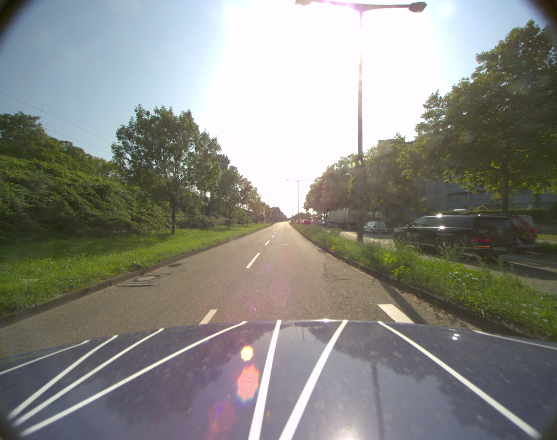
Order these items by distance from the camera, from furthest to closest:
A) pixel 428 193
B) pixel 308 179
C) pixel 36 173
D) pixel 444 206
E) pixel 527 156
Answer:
pixel 428 193
pixel 444 206
pixel 308 179
pixel 36 173
pixel 527 156

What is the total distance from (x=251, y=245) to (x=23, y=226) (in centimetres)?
1086

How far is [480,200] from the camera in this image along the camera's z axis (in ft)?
152

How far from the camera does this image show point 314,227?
1645 cm

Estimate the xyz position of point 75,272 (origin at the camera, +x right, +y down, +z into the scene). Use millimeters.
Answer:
(-5537, 1372, 5306)

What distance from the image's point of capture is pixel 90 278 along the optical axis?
16.0 ft

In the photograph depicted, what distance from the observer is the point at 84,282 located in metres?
4.68

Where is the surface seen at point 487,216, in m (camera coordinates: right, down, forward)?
(29.87, -0.84, 28.11)

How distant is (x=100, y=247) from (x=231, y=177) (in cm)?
2176

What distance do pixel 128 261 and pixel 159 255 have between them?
1.00 m

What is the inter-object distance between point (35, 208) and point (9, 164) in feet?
24.6

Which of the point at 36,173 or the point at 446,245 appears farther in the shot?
the point at 36,173

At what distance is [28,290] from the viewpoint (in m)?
3.95

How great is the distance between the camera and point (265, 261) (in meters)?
7.90

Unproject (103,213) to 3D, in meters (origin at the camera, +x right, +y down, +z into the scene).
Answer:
(-13.15, -0.67, 14.62)

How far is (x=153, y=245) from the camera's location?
10420 mm

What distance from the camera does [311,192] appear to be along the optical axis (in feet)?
243

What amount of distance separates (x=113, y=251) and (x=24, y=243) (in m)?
3.44

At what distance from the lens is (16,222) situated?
8.85 m

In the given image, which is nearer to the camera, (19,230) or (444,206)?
(19,230)

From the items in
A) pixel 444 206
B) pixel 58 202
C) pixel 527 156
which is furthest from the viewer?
pixel 444 206

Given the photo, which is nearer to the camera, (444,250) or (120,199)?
(444,250)

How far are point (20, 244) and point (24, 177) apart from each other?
9112 mm
